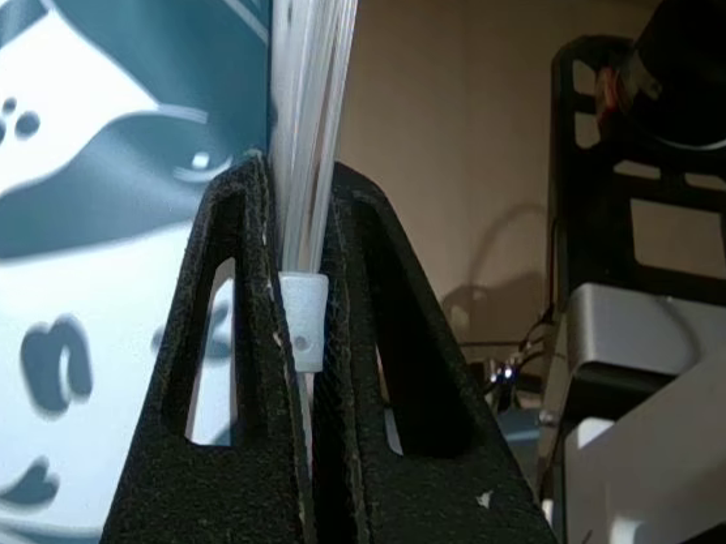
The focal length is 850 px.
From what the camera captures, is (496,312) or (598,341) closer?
(598,341)

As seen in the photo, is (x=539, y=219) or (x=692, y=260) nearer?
(x=692, y=260)

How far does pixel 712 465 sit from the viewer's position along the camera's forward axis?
0.37 metres

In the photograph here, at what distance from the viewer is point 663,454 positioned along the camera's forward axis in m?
0.40

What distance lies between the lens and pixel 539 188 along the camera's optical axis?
132.8 cm

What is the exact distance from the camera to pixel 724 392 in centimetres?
36.1

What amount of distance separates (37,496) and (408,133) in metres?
1.22

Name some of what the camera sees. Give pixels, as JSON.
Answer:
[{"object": "white slider", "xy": [302, 321]}]

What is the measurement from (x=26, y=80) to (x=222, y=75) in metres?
0.03

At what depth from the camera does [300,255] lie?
0.346 feet

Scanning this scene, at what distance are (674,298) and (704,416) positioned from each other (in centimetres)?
18.9

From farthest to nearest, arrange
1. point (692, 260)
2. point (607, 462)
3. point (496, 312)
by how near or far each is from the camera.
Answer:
point (496, 312), point (692, 260), point (607, 462)

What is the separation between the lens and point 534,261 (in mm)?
1260

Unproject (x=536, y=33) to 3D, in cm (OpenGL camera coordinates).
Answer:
(28.5, 40.6, -148.4)

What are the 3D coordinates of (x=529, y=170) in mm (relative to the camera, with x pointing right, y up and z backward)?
(243, 156, -1339)

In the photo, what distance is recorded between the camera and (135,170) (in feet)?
0.42

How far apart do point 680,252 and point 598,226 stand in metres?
0.06

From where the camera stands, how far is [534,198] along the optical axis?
4.319ft
